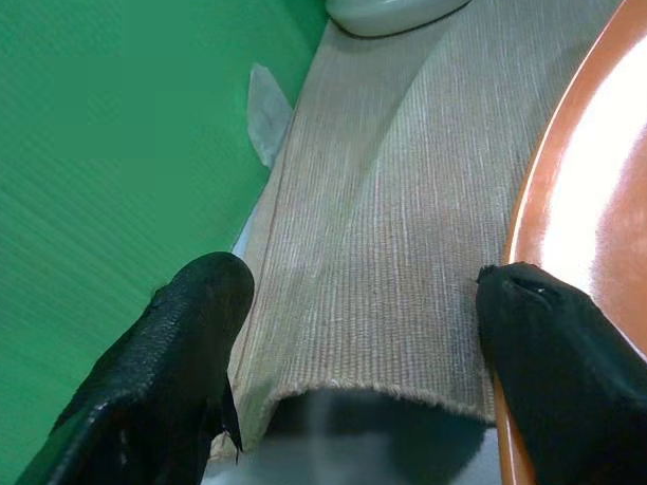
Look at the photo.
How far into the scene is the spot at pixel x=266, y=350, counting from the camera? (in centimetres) around 13.9 centimetres
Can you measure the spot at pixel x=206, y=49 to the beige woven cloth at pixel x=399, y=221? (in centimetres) around 13.0 centimetres
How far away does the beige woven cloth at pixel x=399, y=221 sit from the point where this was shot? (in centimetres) around 11.7 centimetres
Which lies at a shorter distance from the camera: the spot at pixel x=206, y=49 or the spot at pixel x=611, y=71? the spot at pixel x=611, y=71
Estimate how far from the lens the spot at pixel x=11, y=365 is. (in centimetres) around 11.7 centimetres
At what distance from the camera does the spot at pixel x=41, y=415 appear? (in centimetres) around 12.2 centimetres
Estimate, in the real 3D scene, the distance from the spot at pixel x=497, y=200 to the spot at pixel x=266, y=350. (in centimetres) around 8.4 centimetres
